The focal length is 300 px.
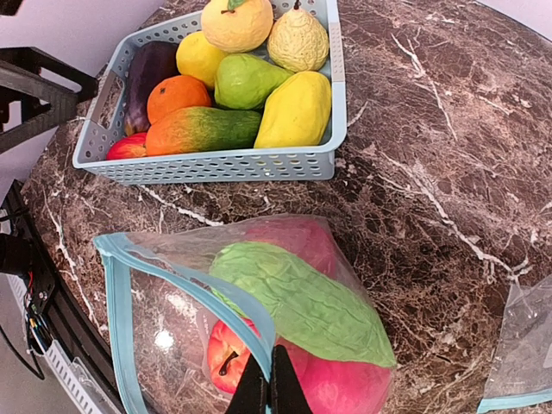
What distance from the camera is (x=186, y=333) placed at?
27.9cm

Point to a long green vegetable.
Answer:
[302, 302]

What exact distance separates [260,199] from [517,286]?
0.268 metres

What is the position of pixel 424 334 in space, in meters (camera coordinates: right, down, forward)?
(0.141, 0.114, 0.224)

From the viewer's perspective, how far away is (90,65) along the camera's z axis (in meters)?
0.460

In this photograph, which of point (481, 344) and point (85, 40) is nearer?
point (481, 344)

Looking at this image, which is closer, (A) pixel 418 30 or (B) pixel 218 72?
(B) pixel 218 72

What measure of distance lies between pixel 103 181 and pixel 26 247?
0.595 feet

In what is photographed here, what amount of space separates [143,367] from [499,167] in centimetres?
44.4

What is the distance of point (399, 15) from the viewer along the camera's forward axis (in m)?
0.326

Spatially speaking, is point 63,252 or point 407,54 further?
point 63,252

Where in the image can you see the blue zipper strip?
(116, 302)

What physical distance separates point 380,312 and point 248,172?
0.178 m

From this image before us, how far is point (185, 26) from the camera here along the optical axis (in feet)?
1.073

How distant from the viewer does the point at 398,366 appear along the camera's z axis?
0.221 metres

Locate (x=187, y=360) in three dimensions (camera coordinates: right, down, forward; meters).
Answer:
(-0.083, 0.159, 0.271)

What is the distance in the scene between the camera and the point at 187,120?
0.829ft

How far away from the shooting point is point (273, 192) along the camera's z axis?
301 millimetres

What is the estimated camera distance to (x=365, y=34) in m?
0.330
